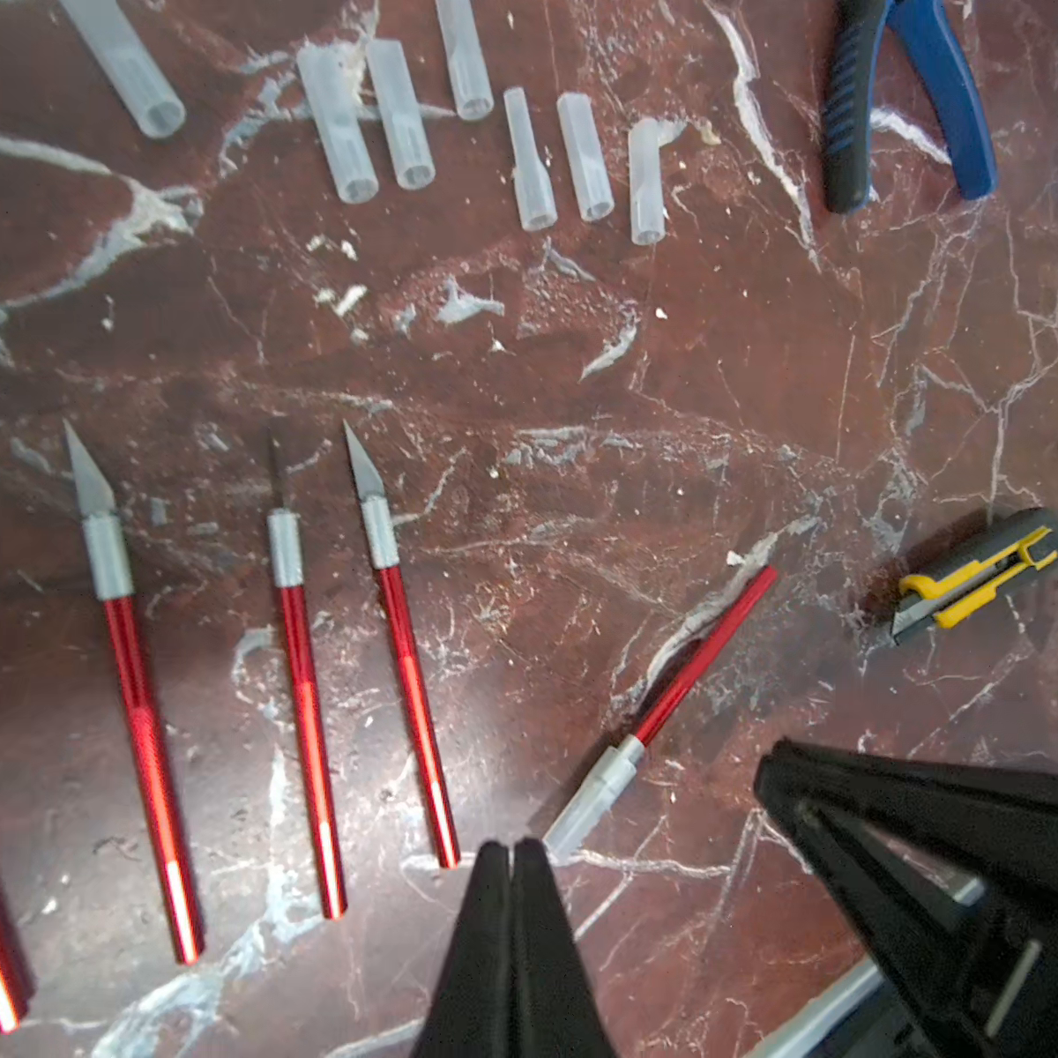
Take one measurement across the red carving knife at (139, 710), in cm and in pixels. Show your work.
True size ~ 13.2 cm
Edges: (86, 450), (191, 963)
Size in the image = sqrt((191 - 86)**2 + (963 - 450)**2) = 524 px
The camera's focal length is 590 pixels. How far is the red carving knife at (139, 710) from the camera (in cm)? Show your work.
Depth = focal length * true size / size in the image = 590 * 13.2 / 524 = 14.9 cm
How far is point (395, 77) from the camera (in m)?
0.186
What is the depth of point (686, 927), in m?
0.241
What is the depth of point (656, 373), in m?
0.238
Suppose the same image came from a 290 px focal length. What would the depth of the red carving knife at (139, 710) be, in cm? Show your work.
Depth = focal length * true size / size in the image = 290 * 13.2 / 524 = 7.3 cm
